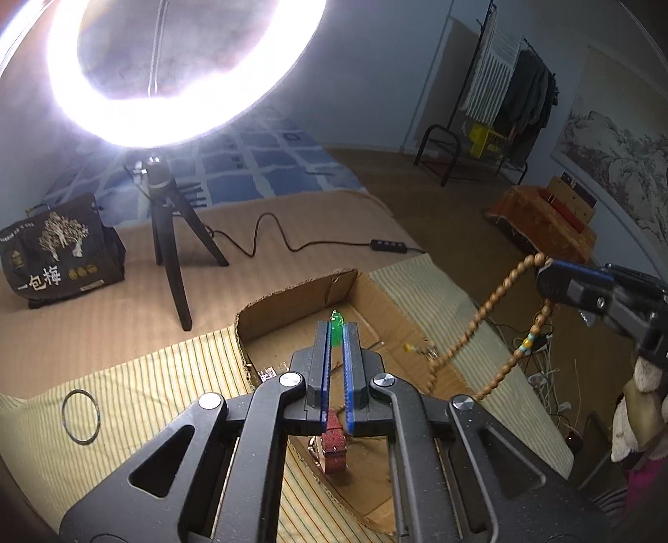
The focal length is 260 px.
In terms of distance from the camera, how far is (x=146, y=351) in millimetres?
236

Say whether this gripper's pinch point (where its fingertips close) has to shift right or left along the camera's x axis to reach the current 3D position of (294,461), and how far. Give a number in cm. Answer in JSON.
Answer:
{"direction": "left", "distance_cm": 3.9}

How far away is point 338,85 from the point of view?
1.342 meters

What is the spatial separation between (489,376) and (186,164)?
81.6 cm

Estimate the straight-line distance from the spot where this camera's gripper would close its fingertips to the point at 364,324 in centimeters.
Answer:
20.4

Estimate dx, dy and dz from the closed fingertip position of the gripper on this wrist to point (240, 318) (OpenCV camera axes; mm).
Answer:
(-95, 21, 112)

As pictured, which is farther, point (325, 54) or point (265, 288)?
point (325, 54)

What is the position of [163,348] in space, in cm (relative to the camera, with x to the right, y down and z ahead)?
(-20.0, 10.0, 24.1)

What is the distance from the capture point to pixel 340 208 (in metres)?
0.526

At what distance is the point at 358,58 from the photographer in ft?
4.049

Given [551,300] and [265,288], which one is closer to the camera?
[551,300]

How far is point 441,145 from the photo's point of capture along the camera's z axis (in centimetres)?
157.7

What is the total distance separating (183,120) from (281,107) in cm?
141.9

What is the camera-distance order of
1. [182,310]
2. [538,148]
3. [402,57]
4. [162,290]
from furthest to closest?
[538,148], [402,57], [162,290], [182,310]

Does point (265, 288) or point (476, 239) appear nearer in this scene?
point (265, 288)

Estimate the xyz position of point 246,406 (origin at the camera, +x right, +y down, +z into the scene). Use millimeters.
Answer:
(-27, 43, 66)

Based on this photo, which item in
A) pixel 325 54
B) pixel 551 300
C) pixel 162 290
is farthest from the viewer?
pixel 325 54

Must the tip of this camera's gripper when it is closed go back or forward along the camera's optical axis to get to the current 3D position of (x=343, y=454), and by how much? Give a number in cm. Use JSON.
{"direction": "forward", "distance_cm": 3.7}

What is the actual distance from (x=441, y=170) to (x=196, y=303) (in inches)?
78.42

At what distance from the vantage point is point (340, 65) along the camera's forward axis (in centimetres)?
124.3

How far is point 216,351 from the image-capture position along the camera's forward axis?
0.861ft

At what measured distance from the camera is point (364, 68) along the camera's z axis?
130.6 centimetres

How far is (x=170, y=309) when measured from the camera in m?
0.288

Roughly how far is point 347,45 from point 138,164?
1571 millimetres

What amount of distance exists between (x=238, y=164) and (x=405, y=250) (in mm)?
480

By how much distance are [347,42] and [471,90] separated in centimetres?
87.1

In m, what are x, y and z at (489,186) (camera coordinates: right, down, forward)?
(1.435, -0.718, 2.011)
